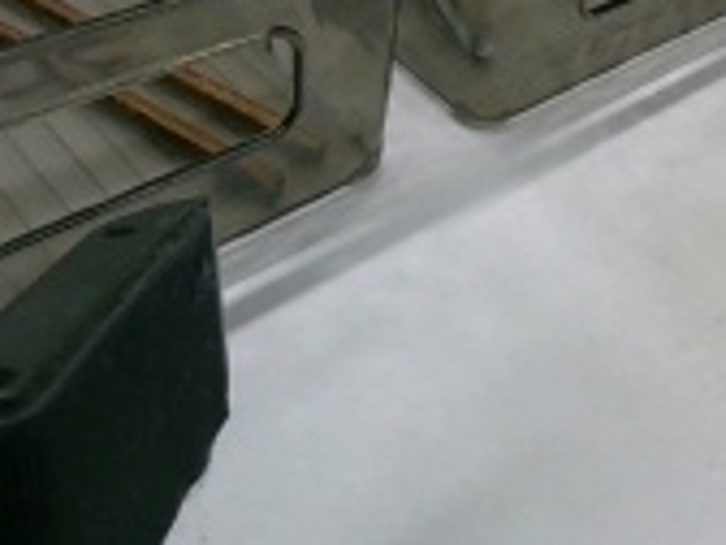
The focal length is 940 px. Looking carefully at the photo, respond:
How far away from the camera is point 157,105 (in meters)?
0.27

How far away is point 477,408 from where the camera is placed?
0.22 meters

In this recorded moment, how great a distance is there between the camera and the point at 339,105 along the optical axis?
0.24m

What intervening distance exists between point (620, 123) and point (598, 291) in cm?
7.4

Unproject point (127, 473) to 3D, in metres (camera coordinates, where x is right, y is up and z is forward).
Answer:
(-0.018, -0.015, 0.079)

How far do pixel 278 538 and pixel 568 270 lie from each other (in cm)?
10.3

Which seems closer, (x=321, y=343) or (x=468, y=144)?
(x=321, y=343)

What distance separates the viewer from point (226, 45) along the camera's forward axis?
0.656 feet

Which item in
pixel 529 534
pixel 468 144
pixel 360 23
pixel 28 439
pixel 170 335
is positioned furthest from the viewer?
pixel 468 144

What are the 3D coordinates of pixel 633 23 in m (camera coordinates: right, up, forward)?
(0.089, 0.082, 0.296)

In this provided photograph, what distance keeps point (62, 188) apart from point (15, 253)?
56mm

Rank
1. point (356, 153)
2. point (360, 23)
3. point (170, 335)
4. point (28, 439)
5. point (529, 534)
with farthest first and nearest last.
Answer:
1. point (356, 153)
2. point (360, 23)
3. point (529, 534)
4. point (170, 335)
5. point (28, 439)

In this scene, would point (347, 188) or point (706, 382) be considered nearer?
point (706, 382)

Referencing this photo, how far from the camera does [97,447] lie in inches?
2.91

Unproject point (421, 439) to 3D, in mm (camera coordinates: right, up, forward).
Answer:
(14, -37, 213)

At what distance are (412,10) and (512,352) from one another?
0.11 meters

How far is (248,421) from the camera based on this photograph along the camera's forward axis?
214mm

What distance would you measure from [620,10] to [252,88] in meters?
0.12

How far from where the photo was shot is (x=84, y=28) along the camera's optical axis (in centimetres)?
17.7

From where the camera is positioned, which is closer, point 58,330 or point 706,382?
point 58,330

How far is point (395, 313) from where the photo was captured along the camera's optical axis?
0.775 ft

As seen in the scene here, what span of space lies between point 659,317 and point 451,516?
0.260 ft

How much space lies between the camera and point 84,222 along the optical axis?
209mm
